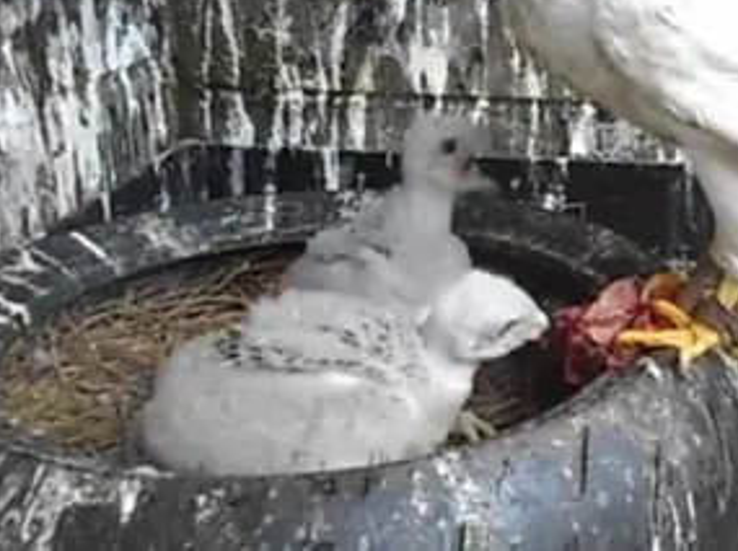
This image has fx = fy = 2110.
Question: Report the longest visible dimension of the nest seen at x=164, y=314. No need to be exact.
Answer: ~0.4 metres.

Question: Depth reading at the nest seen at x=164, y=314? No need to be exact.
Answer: ~1.5 metres.

